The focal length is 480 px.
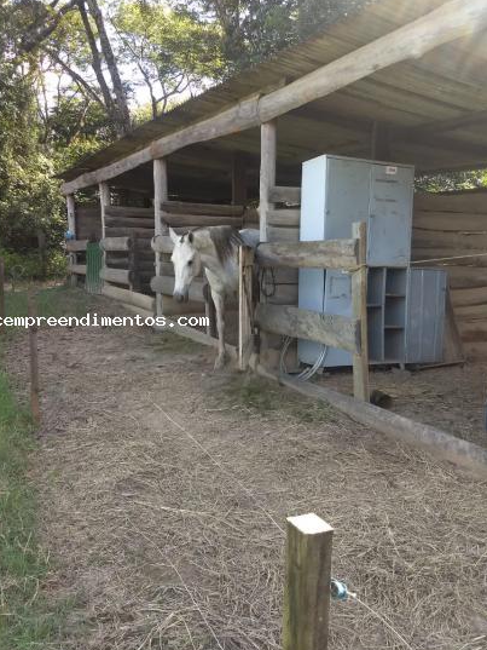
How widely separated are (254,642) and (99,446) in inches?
87.1

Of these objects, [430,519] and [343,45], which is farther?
[343,45]

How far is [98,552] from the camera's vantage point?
2.41 metres

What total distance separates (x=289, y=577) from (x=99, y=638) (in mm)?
1155

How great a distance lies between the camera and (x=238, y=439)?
3854 millimetres

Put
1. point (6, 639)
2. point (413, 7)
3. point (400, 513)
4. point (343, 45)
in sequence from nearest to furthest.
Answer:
1. point (6, 639)
2. point (400, 513)
3. point (413, 7)
4. point (343, 45)

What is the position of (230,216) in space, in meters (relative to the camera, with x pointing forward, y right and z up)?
(8.36, -0.23, 1.92)

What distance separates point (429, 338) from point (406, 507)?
149 inches

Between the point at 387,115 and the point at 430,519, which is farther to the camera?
the point at 387,115

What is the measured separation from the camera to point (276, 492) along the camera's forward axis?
3.03m

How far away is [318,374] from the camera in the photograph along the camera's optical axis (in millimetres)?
5662

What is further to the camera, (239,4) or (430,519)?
(239,4)

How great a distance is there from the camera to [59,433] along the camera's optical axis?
3.97 m

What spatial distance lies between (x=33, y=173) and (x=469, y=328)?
17241 mm

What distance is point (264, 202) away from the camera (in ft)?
18.2

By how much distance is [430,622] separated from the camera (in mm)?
1976

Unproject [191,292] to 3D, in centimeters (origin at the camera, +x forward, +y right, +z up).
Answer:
(714, -78, 49)

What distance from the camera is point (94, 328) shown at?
351 inches

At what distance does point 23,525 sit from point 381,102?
554cm

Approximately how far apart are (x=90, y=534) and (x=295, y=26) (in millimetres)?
12121

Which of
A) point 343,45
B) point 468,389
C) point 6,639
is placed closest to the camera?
point 6,639

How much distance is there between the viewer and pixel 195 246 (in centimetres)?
546

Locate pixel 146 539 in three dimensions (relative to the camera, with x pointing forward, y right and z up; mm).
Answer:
(2519, -503, -1111)
